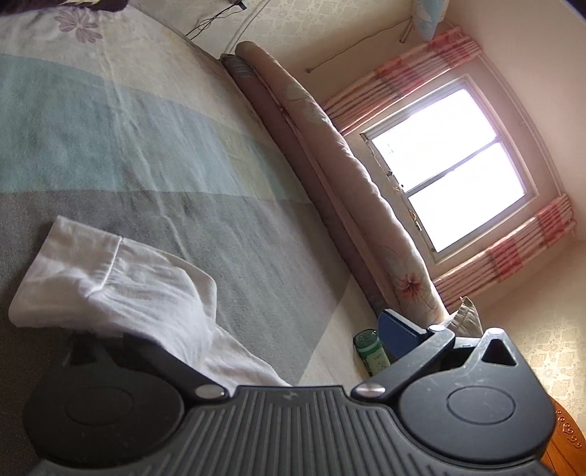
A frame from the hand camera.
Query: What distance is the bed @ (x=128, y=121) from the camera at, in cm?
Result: 23.3 cm
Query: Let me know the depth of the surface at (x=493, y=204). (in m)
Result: 2.114 m
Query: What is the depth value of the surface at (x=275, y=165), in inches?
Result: 25.6 in
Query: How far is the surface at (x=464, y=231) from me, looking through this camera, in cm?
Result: 225.5 cm
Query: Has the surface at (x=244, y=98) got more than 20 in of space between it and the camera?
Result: Yes
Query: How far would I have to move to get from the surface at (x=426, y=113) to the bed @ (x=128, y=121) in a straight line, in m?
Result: 2.745 m
